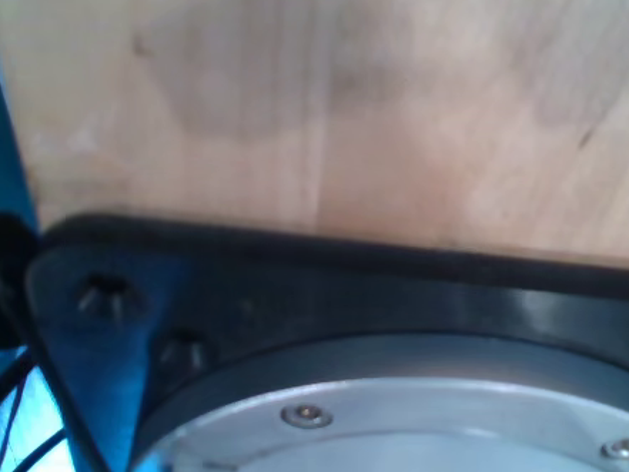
Going by depth from the camera, is the point at (186, 46) the nearer one relative to the point at (344, 244)?
a: No
b: Yes
Answer: b
The pale wooden board seen at (382, 69) or the point at (430, 468): which one is nearer the camera?
a: the point at (430, 468)
b: the pale wooden board seen at (382, 69)
Answer: b
Camera-to-point at (444, 462) range?
a: 13.7 centimeters
b: 7.6 centimeters
Answer: a
What's the camera depth reading for the point at (354, 334)?
a: 1.5 centimeters
b: 13.7 centimeters
c: 3.2 centimeters
d: 6.6 centimeters
Answer: b
camera to the point at (223, 211) distance pls
a: 8.4 centimeters
b: 5.4 centimeters
c: 3.5 centimeters
d: 12.9 centimeters
Answer: d
